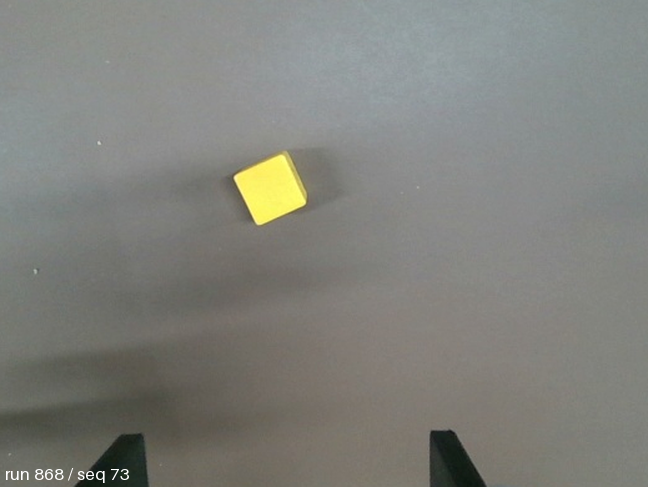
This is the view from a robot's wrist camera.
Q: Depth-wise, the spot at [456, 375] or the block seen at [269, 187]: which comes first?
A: block seen at [269, 187]
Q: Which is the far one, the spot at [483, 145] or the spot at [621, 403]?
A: spot at [621, 403]
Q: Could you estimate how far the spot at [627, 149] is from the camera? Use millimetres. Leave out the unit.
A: 467
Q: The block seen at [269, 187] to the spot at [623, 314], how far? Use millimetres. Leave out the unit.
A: 398
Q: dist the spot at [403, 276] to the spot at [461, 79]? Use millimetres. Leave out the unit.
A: 197
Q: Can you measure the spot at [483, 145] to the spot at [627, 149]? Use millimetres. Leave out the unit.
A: 139
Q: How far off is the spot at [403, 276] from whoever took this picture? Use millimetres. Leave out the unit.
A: 501
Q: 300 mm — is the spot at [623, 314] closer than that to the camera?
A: No
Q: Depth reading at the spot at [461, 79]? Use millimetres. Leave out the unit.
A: 451
